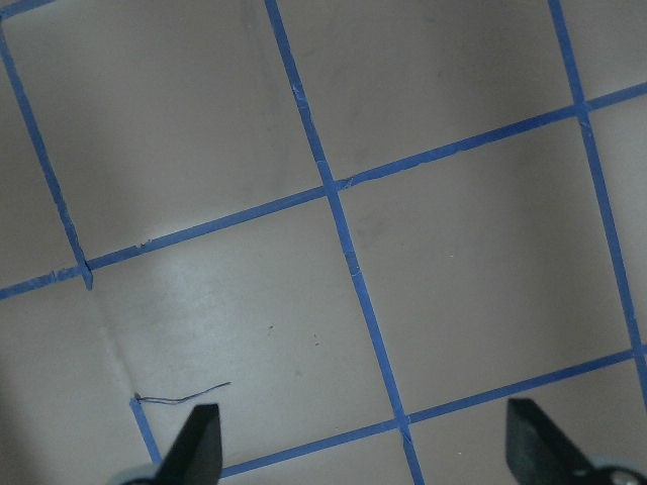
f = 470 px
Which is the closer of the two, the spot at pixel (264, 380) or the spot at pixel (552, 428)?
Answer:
the spot at pixel (552, 428)
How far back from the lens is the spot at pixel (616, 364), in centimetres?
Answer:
45.5 cm
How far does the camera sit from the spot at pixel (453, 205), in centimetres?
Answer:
43.7 cm
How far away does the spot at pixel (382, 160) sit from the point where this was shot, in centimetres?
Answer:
43.2 cm
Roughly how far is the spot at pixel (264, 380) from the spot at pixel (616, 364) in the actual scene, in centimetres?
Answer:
34.3 cm
